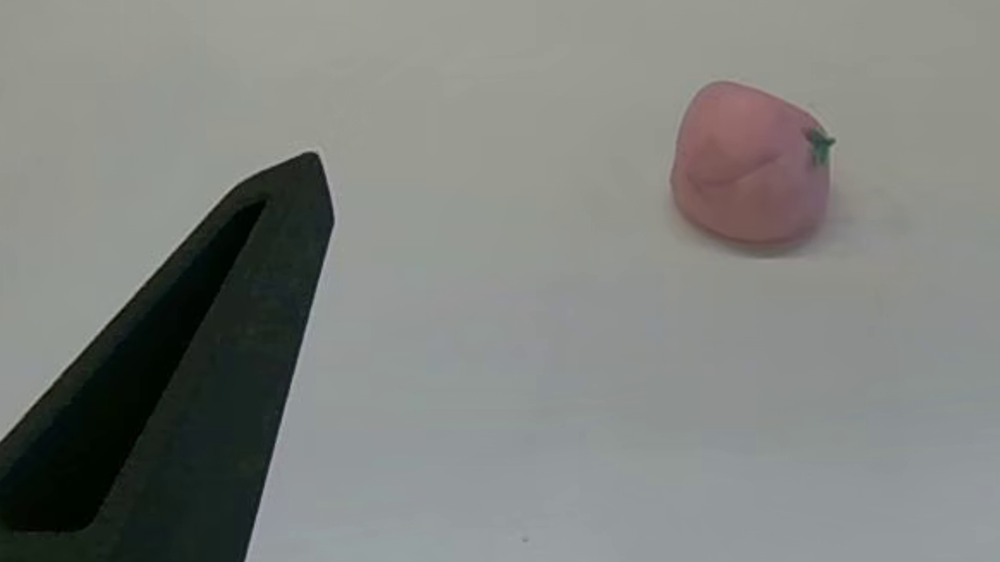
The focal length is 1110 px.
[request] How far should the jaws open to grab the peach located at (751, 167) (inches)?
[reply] 2.2 in.
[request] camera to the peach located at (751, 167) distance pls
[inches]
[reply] 14.8 in.
